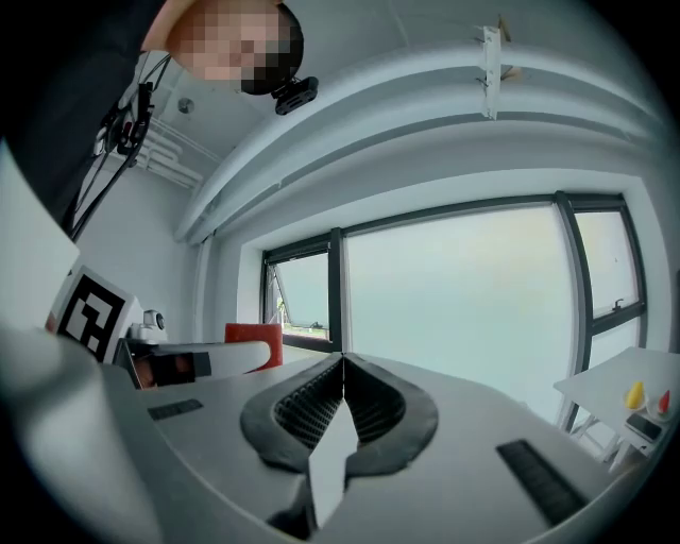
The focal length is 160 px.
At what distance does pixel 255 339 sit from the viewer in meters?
0.147

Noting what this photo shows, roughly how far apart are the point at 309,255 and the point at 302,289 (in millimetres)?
370

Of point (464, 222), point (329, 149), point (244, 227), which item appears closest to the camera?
point (329, 149)

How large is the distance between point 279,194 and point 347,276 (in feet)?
2.644

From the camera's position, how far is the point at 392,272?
104.8 cm

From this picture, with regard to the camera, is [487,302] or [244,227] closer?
[487,302]

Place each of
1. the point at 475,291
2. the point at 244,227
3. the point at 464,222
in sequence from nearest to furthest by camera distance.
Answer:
the point at 475,291, the point at 464,222, the point at 244,227

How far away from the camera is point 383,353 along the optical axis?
0.991m

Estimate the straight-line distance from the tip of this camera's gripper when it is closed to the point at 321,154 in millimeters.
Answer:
906

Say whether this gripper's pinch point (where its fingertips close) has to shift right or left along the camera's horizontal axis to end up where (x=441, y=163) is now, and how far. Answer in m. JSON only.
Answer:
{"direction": "right", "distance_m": 0.507}

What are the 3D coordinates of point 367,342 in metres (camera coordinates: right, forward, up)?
(0.173, 1.055, -0.505)

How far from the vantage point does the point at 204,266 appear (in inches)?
60.31

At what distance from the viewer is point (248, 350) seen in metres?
0.129

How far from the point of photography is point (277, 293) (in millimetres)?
1652

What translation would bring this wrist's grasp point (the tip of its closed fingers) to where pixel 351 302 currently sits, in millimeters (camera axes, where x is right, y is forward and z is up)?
(73, 1050, -181)

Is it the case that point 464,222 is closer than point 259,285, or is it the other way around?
point 464,222

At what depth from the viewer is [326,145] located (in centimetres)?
67.0

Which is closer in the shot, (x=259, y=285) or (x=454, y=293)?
(x=454, y=293)

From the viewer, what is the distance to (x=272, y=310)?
1570 mm

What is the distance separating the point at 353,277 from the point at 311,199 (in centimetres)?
62.8

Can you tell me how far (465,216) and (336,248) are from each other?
0.917 metres

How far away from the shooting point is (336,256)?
45.54 inches

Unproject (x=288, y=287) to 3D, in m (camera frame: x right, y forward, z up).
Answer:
(-0.559, 1.616, -0.179)

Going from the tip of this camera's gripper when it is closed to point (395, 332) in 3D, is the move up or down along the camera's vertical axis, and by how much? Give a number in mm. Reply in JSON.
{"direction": "down", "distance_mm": 350}

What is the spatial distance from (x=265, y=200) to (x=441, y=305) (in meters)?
1.461

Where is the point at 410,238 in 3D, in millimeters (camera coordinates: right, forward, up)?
(461, 1021, 214)

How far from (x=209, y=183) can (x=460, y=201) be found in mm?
1661
